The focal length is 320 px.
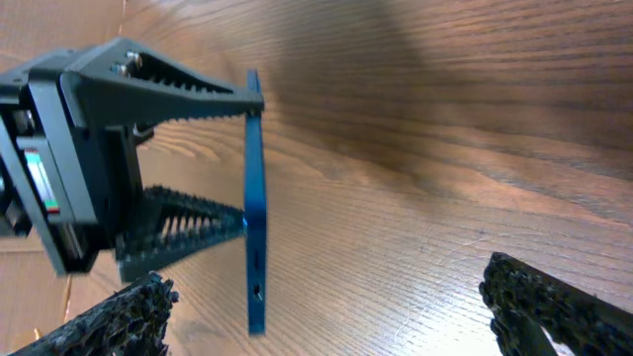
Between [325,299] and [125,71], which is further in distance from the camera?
[325,299]

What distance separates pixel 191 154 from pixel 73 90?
1.069ft

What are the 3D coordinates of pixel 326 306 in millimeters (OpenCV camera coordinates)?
(10, 102, 253)

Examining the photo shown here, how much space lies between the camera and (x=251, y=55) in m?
0.365

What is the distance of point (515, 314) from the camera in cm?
8.0

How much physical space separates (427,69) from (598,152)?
0.109 m

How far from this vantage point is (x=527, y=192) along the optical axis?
175 millimetres

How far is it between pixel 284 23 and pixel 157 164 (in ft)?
0.980

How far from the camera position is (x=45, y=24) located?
633 mm

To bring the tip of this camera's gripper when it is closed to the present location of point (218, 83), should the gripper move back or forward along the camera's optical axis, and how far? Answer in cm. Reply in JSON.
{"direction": "forward", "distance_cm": 6.3}

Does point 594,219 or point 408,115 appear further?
point 408,115

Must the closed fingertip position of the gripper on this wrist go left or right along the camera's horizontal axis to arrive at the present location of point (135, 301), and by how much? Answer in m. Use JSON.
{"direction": "left", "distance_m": 0.045}

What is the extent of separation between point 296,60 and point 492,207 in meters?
0.220

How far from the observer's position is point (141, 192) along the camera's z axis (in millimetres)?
201

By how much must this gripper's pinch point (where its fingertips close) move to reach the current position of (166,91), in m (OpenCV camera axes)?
(-0.059, -0.069, 0.033)

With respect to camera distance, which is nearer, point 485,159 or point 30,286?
point 485,159

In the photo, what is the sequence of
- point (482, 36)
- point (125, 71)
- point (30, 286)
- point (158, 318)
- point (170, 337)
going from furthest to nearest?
1. point (30, 286)
2. point (170, 337)
3. point (482, 36)
4. point (125, 71)
5. point (158, 318)

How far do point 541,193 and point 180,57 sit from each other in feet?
1.621

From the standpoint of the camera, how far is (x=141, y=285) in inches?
3.34

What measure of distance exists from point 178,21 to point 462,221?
1.710 ft

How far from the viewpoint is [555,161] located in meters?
0.168

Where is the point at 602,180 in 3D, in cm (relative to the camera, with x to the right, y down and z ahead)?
(14.1, 0.2, 15.5)

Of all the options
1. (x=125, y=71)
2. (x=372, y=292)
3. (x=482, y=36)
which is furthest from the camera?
(x=372, y=292)

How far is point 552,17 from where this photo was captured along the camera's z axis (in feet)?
0.583

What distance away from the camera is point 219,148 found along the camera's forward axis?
384mm

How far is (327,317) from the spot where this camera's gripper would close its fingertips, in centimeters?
17.4

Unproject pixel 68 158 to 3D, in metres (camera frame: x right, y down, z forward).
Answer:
(-0.094, -0.007, 0.122)
